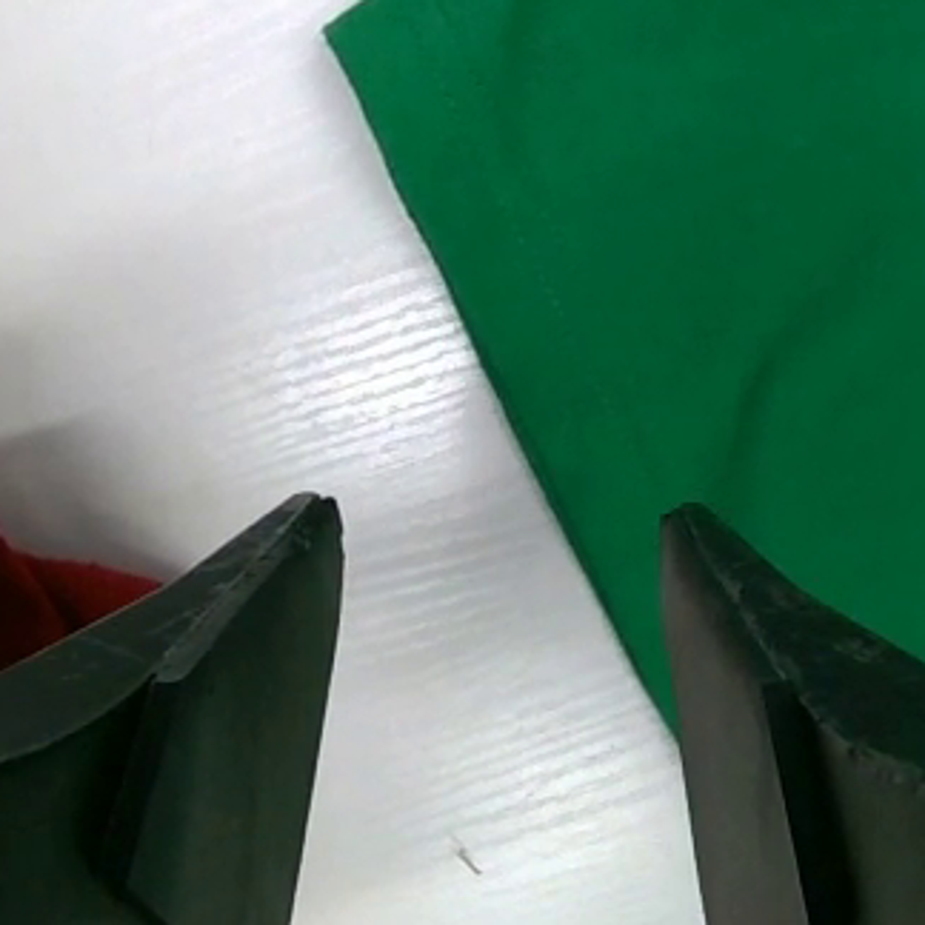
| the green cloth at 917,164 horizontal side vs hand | right |
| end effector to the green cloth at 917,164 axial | 0.07 m |
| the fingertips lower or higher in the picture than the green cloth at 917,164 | lower |
